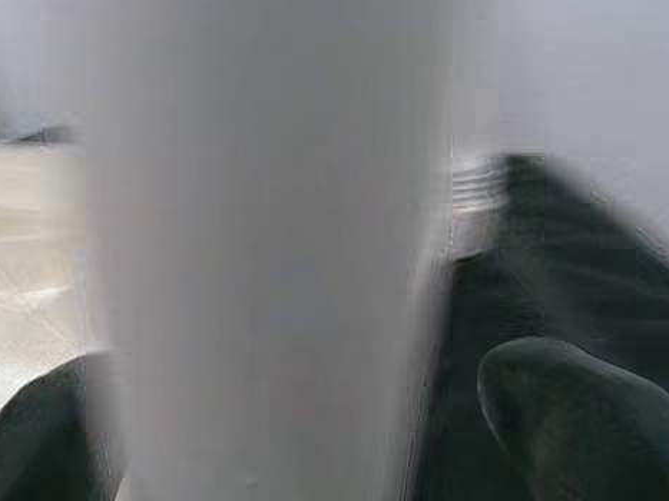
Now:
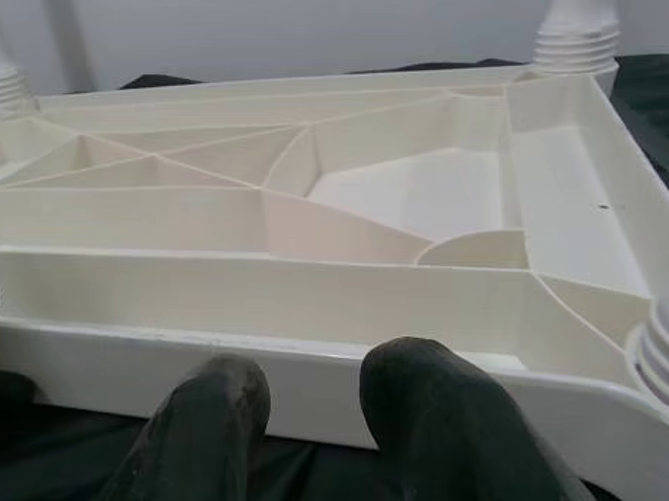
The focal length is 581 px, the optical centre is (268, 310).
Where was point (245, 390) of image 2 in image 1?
on the gripper
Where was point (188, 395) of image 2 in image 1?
on the gripper
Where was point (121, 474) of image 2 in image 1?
on the gripper
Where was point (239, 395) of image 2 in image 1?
on the gripper
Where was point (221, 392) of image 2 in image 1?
on the gripper
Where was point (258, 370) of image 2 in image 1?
on the gripper
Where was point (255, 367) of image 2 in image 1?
on the gripper
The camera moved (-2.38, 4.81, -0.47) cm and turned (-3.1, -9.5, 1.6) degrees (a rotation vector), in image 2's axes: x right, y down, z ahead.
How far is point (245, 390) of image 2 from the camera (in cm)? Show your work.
Same point in image 1: it moves with the camera, so can't triangulate
Depth ~ 8.3 cm
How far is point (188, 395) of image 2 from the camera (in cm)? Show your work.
Same point in image 1: it moves with the camera, so can't triangulate
Depth ~ 7.7 cm
